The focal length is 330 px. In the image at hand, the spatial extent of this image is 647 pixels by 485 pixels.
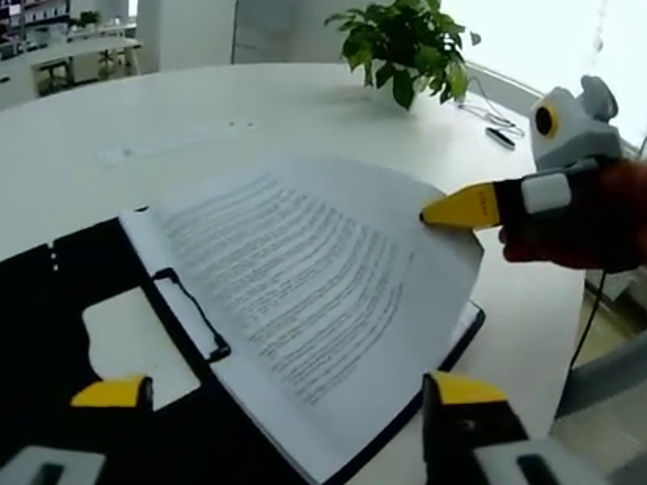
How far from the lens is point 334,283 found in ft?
0.912

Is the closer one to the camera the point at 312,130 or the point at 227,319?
the point at 227,319

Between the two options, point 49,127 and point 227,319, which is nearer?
point 227,319

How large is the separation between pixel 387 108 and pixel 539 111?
67.0cm

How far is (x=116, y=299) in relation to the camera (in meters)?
0.227

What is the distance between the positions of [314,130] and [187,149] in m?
0.242

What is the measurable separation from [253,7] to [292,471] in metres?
3.700

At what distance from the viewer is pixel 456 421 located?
7.5cm

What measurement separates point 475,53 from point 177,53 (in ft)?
7.776

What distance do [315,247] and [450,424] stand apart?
24.3 cm

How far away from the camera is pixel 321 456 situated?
0.167 m

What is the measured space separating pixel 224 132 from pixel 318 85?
52.3 centimetres

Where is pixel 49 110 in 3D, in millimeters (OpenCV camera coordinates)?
(-646, -315, 538)

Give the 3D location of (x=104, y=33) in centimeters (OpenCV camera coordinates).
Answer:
(-310.4, -305.1, 329.0)

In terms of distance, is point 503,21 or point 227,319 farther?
point 503,21

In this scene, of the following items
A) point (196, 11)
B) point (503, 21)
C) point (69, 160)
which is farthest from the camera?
point (196, 11)

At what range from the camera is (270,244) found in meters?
0.303

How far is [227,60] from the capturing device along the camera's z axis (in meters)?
2.671

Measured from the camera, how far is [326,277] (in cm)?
28.2

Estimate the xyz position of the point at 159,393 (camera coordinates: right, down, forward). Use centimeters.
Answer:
(-10.3, 9.9, 17.8)

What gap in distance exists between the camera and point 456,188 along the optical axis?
50.4cm

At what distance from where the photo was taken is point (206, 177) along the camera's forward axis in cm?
39.5

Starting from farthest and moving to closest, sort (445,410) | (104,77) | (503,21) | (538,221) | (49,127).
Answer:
(104,77)
(503,21)
(49,127)
(538,221)
(445,410)
